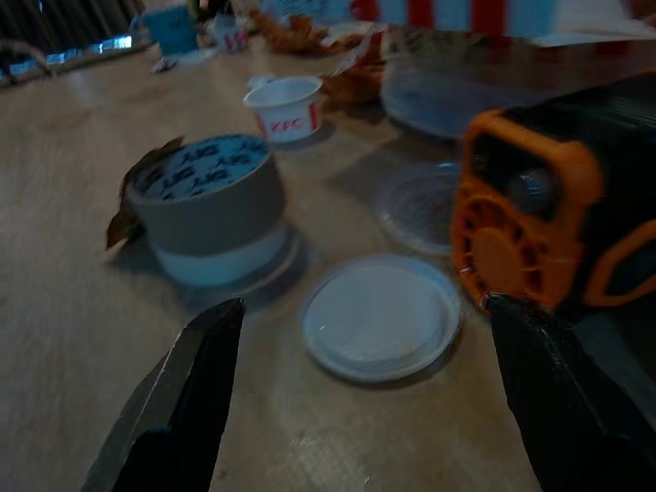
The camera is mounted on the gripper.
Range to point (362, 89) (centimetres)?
Point (362, 89) sits about 38.6 centimetres away.
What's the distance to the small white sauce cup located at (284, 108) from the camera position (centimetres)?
35.0 centimetres.
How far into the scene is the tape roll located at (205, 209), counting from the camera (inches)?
It's 7.8 inches away.
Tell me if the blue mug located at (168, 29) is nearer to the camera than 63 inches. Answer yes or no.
Yes
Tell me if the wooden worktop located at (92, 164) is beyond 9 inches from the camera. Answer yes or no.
Yes
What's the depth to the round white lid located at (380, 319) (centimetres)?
It's about 17.5 centimetres away.
